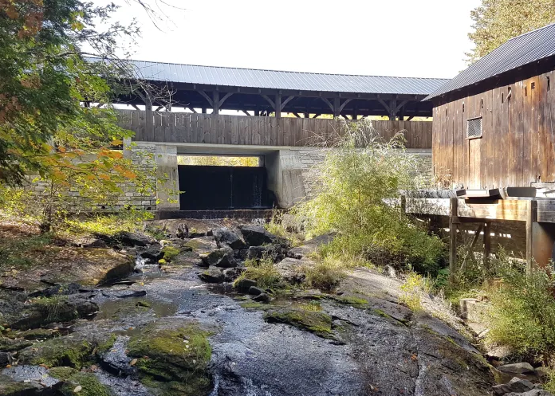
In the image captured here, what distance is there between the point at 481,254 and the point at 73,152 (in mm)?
7500

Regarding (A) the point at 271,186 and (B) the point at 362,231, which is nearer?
(B) the point at 362,231

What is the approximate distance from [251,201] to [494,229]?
12.6m

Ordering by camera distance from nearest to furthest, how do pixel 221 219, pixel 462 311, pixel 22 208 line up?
pixel 462 311, pixel 22 208, pixel 221 219

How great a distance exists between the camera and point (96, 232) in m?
9.92

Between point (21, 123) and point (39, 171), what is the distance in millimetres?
353

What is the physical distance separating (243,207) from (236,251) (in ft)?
30.1

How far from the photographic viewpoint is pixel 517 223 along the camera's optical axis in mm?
7469

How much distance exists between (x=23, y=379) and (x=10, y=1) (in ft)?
9.19

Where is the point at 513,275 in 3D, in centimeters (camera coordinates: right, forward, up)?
(276, 487, -91)

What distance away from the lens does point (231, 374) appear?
3.89 m

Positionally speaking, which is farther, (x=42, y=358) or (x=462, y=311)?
(x=462, y=311)

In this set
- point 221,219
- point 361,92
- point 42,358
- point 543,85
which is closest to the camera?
point 42,358

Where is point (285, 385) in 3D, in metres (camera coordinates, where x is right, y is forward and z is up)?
(0.08, 3.82, -1.72)

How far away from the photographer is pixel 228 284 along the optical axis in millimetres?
7299

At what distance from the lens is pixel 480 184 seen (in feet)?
37.2

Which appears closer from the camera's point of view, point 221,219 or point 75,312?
point 75,312

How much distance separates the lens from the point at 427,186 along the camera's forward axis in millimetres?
11915

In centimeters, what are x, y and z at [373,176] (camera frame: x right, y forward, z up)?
(205, 887, 46)

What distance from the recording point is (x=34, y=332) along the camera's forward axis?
4.47m

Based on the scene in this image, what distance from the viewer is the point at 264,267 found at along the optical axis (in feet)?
23.2

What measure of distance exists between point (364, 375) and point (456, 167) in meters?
9.91

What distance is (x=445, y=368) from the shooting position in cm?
422
